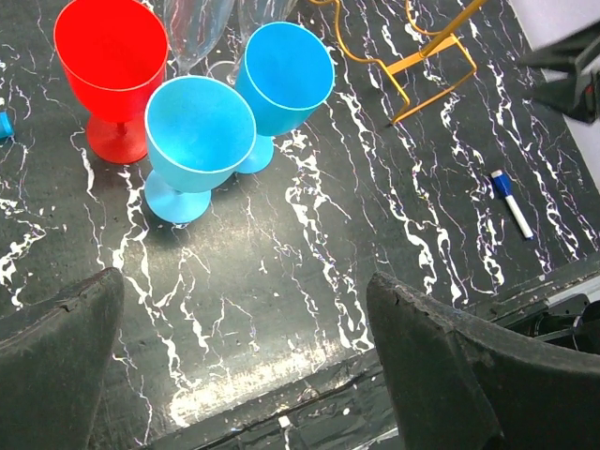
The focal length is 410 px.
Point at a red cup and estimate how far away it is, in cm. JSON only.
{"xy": [110, 35], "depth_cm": 34.0}
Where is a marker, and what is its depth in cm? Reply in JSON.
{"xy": [502, 182], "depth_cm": 58.9}
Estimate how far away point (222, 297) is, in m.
0.450
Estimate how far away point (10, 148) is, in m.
0.423
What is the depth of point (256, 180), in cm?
49.4
